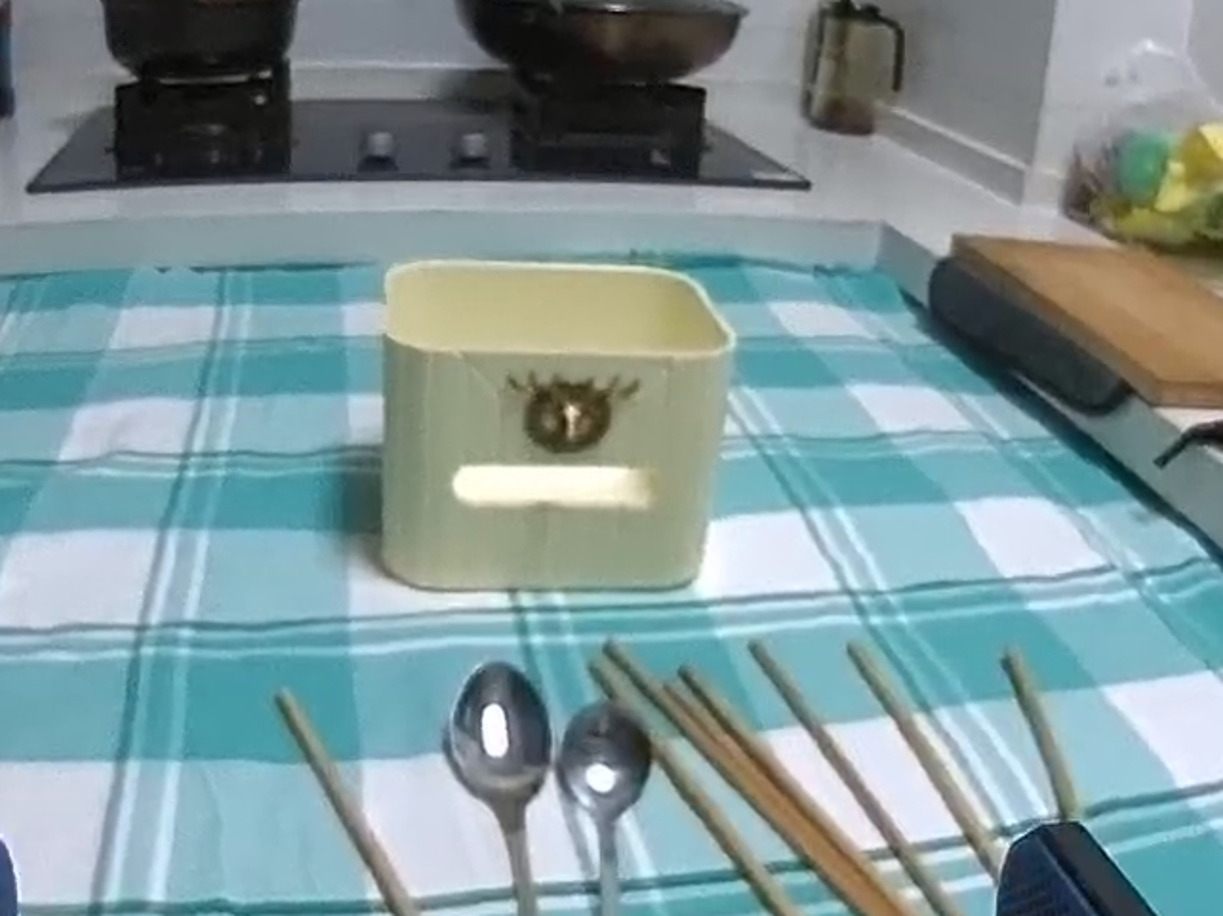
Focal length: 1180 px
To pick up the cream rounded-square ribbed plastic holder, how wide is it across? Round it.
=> That'd be about 15 cm.
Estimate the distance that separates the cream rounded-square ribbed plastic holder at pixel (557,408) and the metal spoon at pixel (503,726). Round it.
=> ~15 cm
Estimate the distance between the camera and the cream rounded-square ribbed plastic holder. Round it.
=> About 52 cm from the camera.
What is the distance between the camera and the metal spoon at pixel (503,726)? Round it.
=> I'd say 45 cm.
